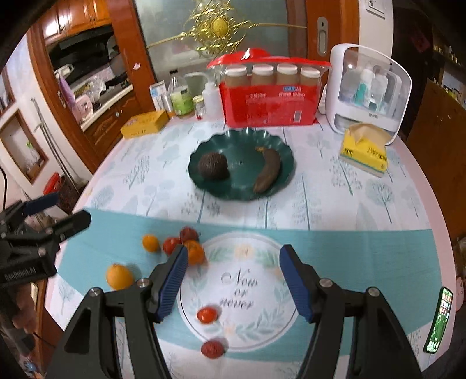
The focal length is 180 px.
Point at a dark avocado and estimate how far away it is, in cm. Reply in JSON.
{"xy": [212, 166], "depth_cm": 34.6}
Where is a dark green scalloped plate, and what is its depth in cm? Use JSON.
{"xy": [238, 144], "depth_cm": 44.8}
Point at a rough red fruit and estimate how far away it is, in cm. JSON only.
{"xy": [212, 349], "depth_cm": 17.9}
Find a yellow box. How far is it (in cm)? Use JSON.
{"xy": [148, 123], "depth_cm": 53.8}
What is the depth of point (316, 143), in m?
0.435
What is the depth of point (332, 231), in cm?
28.8
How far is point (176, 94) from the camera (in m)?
0.514
